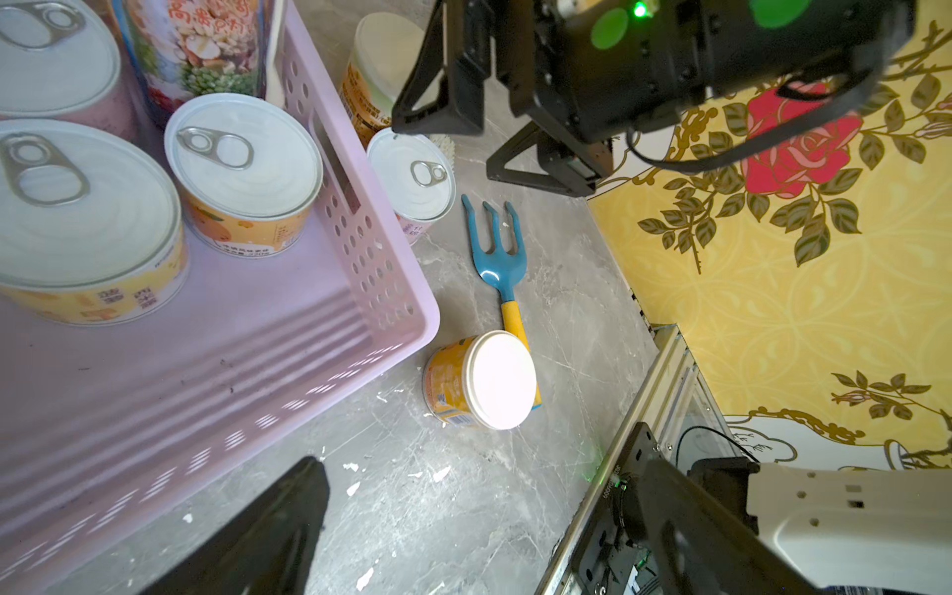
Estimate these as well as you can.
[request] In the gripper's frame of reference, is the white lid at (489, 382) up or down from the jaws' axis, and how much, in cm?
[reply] 7.4 cm down.
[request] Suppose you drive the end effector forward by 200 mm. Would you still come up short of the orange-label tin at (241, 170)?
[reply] No.
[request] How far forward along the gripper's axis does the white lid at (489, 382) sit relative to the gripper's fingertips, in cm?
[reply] Approx. 12.0 cm.
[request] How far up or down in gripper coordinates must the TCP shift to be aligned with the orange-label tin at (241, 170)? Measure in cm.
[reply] 5.9 cm up.
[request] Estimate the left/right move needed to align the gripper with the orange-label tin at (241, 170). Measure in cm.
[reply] 13.4 cm left.
